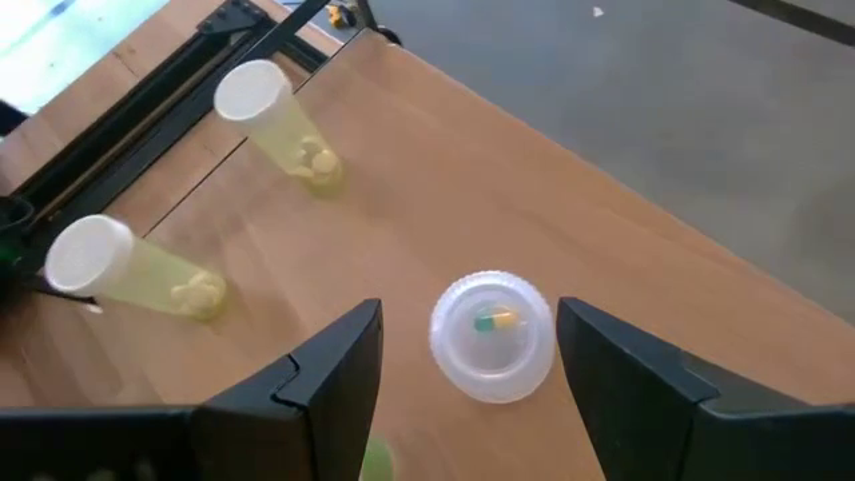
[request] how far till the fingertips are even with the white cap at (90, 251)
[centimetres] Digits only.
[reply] 3.4
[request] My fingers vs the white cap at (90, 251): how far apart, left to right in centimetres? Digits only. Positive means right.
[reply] -12.4
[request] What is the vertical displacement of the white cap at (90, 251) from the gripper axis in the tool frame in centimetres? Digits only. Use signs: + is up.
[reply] +0.3
